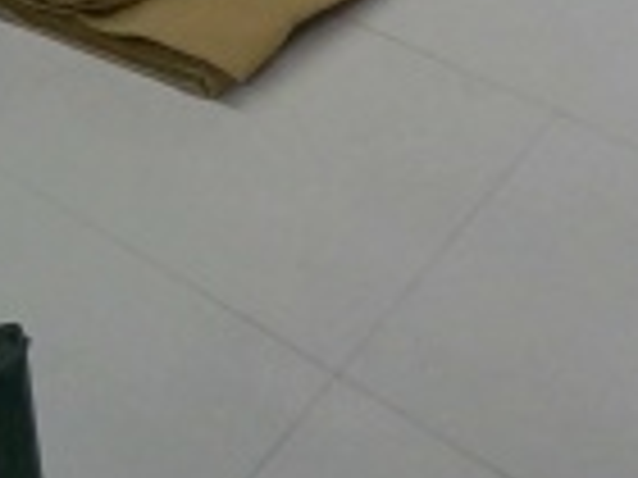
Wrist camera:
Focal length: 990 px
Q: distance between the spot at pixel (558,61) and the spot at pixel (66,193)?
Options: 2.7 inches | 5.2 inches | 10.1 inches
5.2 inches
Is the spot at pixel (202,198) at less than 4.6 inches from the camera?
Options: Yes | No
No
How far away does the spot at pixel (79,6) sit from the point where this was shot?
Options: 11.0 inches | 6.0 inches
11.0 inches
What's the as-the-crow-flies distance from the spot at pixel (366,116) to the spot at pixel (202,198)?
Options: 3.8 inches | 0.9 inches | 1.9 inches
1.9 inches
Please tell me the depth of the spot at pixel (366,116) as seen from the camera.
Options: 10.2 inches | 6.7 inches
10.2 inches
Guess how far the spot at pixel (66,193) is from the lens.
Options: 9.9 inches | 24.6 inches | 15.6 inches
9.9 inches
